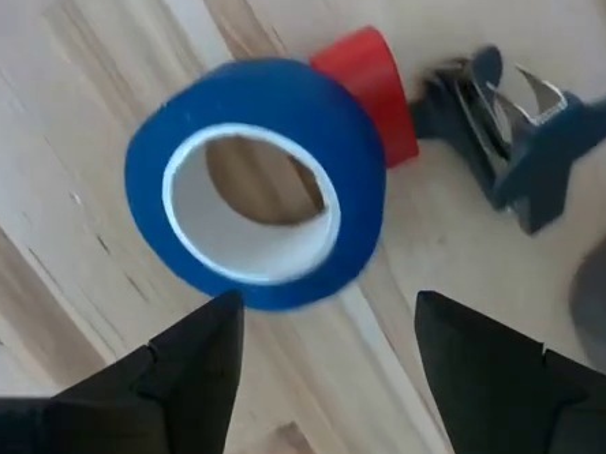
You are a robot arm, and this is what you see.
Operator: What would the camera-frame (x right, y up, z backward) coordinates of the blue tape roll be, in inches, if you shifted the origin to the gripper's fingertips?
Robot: [-0.9, 1.4, -1.2]
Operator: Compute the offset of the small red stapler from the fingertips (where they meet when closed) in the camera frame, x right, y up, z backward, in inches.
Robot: [0.4, 2.3, -0.2]
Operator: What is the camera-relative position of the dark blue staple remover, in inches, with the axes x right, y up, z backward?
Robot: [2.0, 1.0, -3.9]
